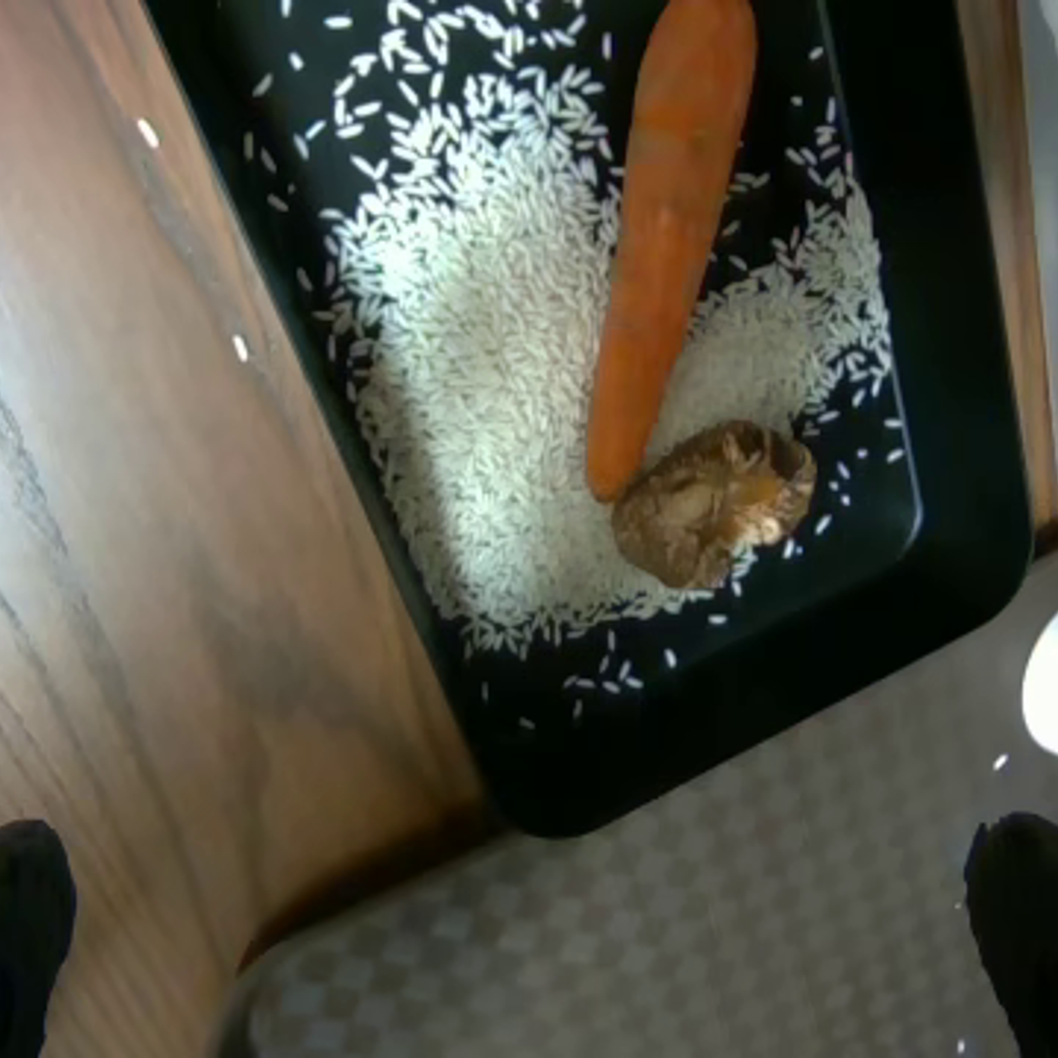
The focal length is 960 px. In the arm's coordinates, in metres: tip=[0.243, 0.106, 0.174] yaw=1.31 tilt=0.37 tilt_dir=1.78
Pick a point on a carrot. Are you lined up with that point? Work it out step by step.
Carrot: at (703, 45)
Going straight down, the gripper lands at: (302, 469)
Error right in the image: about 0.100 m
Error up in the image: about 0.107 m
Image right, in the arm's axes = (cos(yaw), sin(yaw)) = (cos(1.31), sin(1.31)) = (0.258, 0.966)
Image up, in the arm's axes = (-sin(yaw), cos(yaw)) = (-0.966, 0.258)
Move = error right * image right + error up * image up = 0.100 * (0.258, 0.966) + 0.107 * (-0.966, 0.258) = (-0.078, 0.124) m
Goal = tip + move = (0.243, 0.106) + (-0.078, 0.124) = (0.165, 0.230) m
Length of the move = sqrt((-0.078)^2 + 0.124^2) = 0.146 m
Lined up (within 0.02 m)? 0.146 >= 0.02, so no
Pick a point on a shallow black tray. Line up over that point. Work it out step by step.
Shallow black tray: at (912, 571)
Going straight down, the gripper lands at: (302, 469)
Error right in the image: about 0.203 m
Error up in the image: about -0.047 m
Image right, in the arm's axes = (cos(yaw), sin(yaw)) = (cos(1.31), sin(1.31)) = (0.258, 0.966)
Image up, in the arm's axes = (-sin(yaw), cos(yaw)) = (-0.966, 0.258)
Move = error right * image right + error up * image up = 0.203 * (0.258, 0.966) + (-0.047) * (-0.966, 0.258) = (0.098, 0.184) m
Goal = tip + move = (0.243, 0.106) + (0.098, 0.184) = (0.341, 0.290) m
Length of the move = sqrt(0.098^2 + 0.184^2) = 0.208 m
Already lined up (within 0.02 m)? 0.208 >= 0.02, so no
